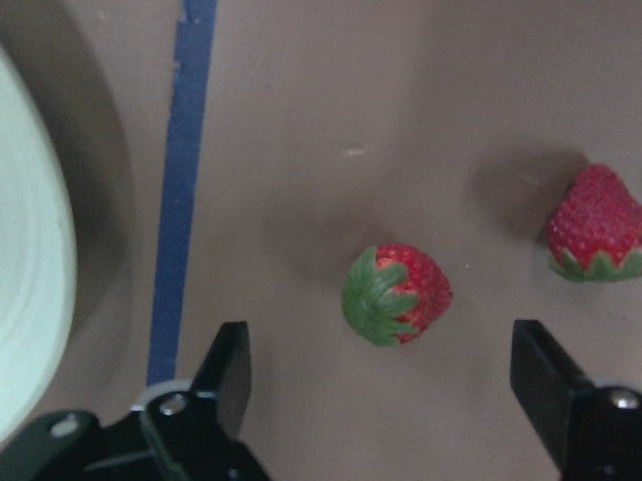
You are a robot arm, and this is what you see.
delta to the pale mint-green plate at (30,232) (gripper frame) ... left by 9.7 cm; up by 3.8 cm; back by 1.4 cm
